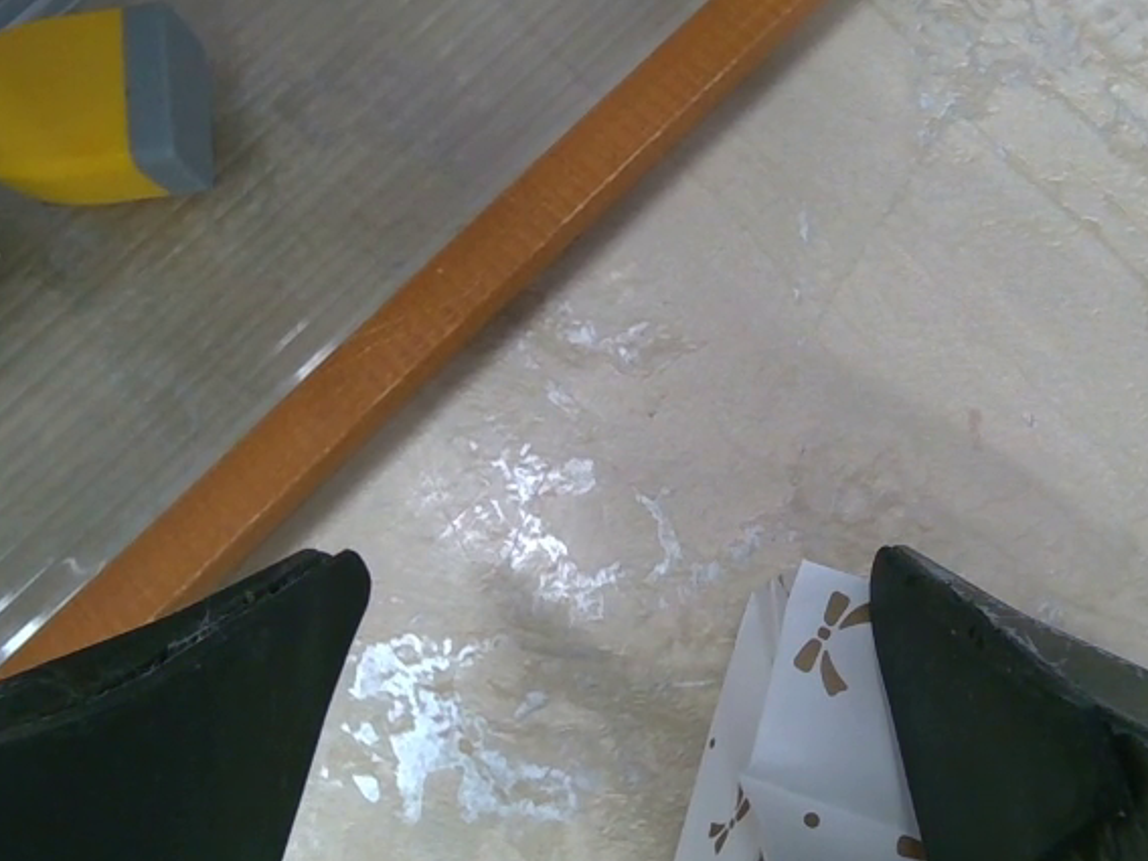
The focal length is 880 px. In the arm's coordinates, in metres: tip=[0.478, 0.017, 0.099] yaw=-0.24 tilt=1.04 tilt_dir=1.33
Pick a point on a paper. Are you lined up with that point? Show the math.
Paper: pixel (800, 831)
Spot straight below the gripper: (619, 580)
Gap right in the picture ≈ 0.032 m
Gap up in the picture ≈ -0.041 m
Picture right, in the arm's axes = (cos(yaw), sin(yaw)) = (cos(-0.24), sin(-0.24)) = (0.971, -0.238)
Picture up, in the arm's axes = (-sin(yaw), cos(yaw)) = (0.238, 0.971)
Move = gap right × picture right + gap up × picture up = 0.032 × (0.971, -0.238) + (-0.041) × (0.238, 0.971) = (0.021, -0.047) m
Goal = tip + move = (0.478, 0.017) + (0.021, -0.047) = (0.499, -0.030) m
Distance to move = √(0.021² + (-0.047)²) = 0.051 m
Lined up (within 0.02 m)? 0.051 ≥ 0.02, so no
